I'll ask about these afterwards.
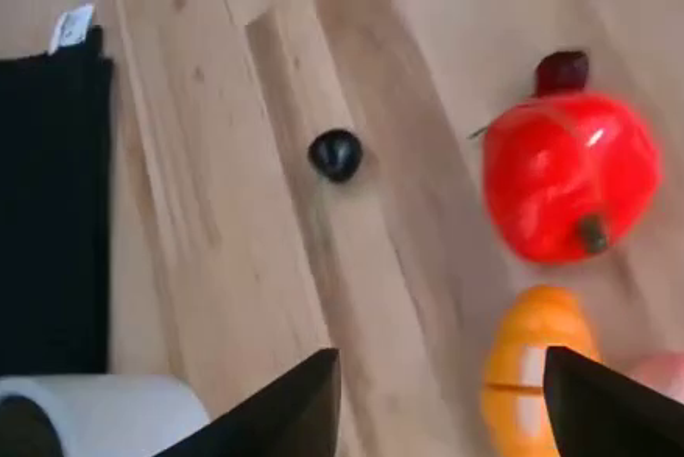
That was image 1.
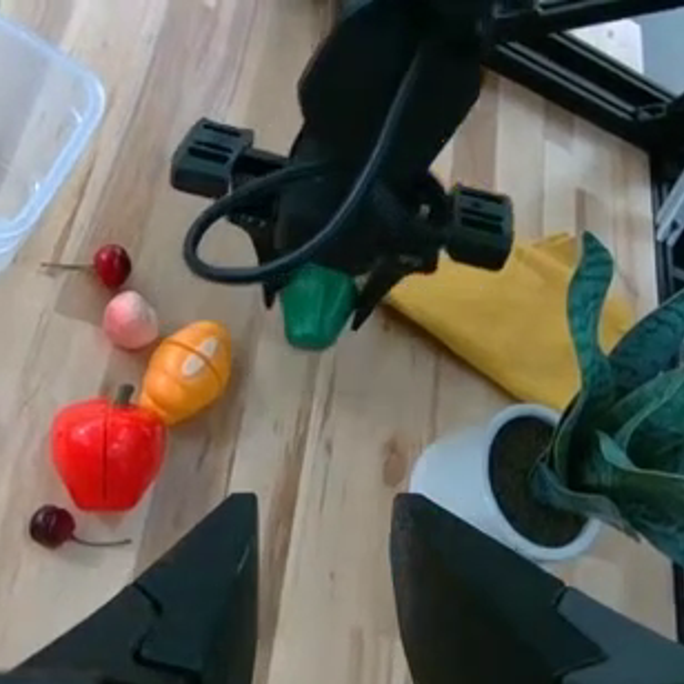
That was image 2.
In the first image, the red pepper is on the right.
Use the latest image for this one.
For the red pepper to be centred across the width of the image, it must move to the right.
